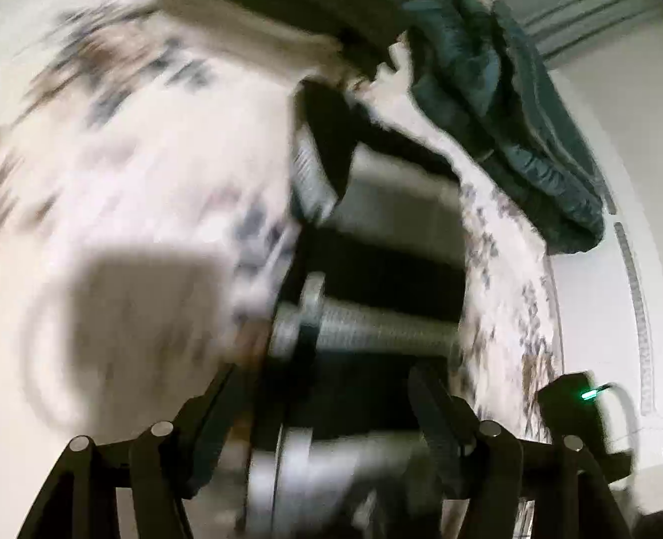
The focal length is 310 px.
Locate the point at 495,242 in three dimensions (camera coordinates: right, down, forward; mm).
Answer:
(323, -55, 530)

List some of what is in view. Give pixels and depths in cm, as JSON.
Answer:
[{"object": "white patterned bedsheet", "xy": [86, 146], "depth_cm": 14.5}]

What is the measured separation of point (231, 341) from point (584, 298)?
1095mm

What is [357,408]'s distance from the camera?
0.700ft

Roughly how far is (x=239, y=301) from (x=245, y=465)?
0.383 ft

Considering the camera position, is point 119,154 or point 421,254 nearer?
point 119,154

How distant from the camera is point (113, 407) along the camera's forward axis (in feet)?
0.407

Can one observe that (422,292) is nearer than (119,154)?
No

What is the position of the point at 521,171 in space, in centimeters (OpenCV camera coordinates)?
(42.6, -22.3, 55.6)

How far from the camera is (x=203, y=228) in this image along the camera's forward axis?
192mm

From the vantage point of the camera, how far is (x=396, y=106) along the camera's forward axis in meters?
0.425

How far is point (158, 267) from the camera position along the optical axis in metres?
0.165

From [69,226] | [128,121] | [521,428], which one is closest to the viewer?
[69,226]

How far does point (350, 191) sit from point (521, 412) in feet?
1.732

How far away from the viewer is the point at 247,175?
226mm

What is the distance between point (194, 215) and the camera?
190mm

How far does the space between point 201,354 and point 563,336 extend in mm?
1066

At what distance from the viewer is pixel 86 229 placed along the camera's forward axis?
137 mm
